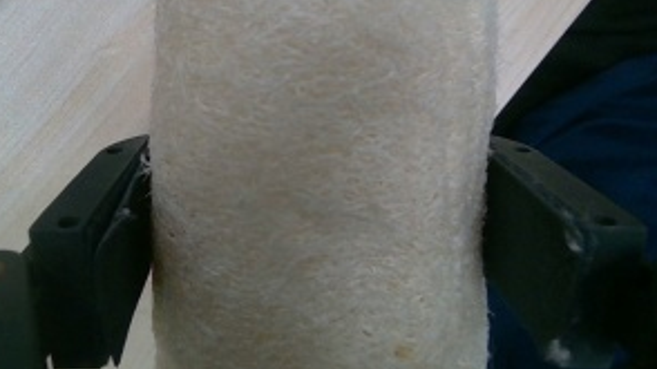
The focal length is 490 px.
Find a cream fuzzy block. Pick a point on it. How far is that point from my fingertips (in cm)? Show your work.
Where the fingertips would meet: at (307, 168), depth ≈ 11.4 cm
Cream fuzzy block: at (322, 110), depth ≈ 7.1 cm
Forward = object depth - fingertip depth = 7.1 - 11.4 = -4.3 cm
Right of the fingertips ≈ -0.1 cm
Down from the fingertips ≈ -1.1 cm
Straight-line distance = √(forward² + right² + down²) = √((-4.3)² + (-0.1)² + (-1.1)²) = 4.4 cm
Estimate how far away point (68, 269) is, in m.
0.066
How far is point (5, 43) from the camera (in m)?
0.159
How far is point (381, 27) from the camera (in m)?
0.069
